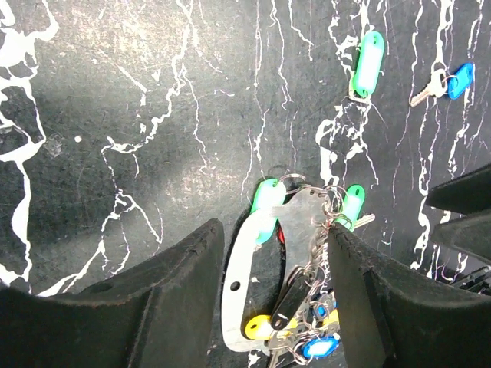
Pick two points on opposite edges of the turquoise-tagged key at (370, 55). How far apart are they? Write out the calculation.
True span ≈ 5.1 cm
Opposite edges: (361, 96), (376, 31)
Span in the image = √((376 - 361)² + (96 - 31)²) = 67 px
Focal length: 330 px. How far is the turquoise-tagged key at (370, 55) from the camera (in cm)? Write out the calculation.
Distance = focal length · true span / span in the image = 330 · 5.1 / 67 = 25.1 cm
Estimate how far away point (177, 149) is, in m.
0.194
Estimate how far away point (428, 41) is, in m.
0.293
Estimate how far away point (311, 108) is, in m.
0.240
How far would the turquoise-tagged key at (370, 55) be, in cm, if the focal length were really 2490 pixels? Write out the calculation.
Distance = focal length · true span / span in the image = 2490 · 5.1 / 67 = 189.5 cm
